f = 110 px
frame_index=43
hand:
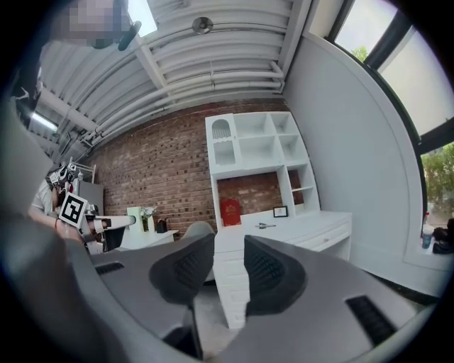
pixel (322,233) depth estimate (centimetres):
46.7
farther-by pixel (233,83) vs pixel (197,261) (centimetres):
115.1
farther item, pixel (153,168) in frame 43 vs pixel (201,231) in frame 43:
pixel (153,168) in frame 43
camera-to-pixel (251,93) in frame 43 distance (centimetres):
141.6
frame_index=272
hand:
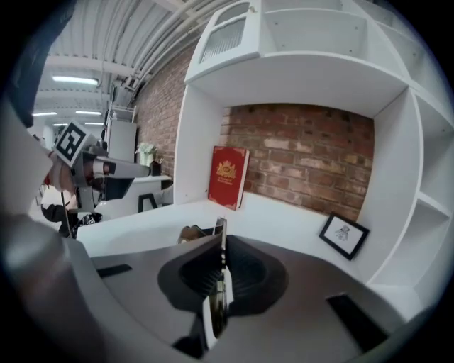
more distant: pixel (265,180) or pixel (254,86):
pixel (265,180)
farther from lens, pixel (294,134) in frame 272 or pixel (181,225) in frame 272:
pixel (294,134) in frame 272
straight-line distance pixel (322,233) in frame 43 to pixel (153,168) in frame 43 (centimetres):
189.0
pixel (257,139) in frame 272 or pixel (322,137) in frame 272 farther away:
pixel (257,139) in frame 272
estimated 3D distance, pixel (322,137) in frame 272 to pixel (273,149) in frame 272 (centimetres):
22.8
